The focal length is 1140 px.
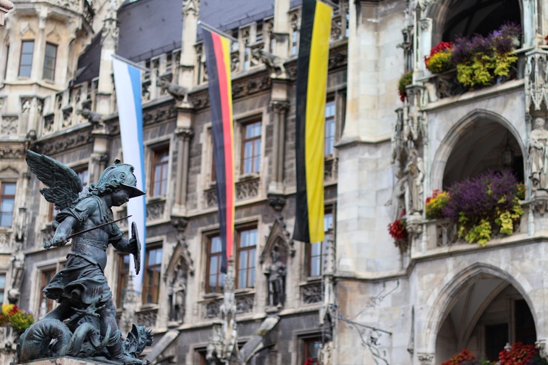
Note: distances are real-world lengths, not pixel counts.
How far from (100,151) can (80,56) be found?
20.7ft

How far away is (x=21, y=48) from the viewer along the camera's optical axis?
121 ft

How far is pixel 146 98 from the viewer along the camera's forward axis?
1287 inches

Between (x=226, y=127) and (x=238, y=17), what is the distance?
5496 millimetres

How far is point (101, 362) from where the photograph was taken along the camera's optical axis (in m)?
9.15

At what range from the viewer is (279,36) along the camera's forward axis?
94.3 ft

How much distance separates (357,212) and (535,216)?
5.09 m

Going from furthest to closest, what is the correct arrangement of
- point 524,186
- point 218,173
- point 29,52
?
point 29,52 → point 218,173 → point 524,186

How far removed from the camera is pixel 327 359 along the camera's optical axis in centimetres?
2327

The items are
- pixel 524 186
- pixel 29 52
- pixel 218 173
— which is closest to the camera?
pixel 524 186

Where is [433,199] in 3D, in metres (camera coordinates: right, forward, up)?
(3.06, 21.81, -0.33)

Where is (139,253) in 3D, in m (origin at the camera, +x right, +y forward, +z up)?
(-1.15, 9.69, -0.61)

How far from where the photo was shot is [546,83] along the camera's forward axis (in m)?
21.0

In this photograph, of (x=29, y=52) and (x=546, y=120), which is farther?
(x=29, y=52)

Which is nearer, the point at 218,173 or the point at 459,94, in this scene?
the point at 459,94

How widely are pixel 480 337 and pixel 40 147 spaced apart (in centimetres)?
1795

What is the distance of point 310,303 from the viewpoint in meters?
26.3

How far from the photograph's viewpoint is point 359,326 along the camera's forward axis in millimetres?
23500

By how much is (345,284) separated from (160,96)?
10.7 metres

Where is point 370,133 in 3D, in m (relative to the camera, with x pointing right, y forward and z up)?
(2.12, 25.09, 1.08)

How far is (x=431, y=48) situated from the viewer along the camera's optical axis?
76.5 ft

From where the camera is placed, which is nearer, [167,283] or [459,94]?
[459,94]

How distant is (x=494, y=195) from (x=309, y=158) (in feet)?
19.2
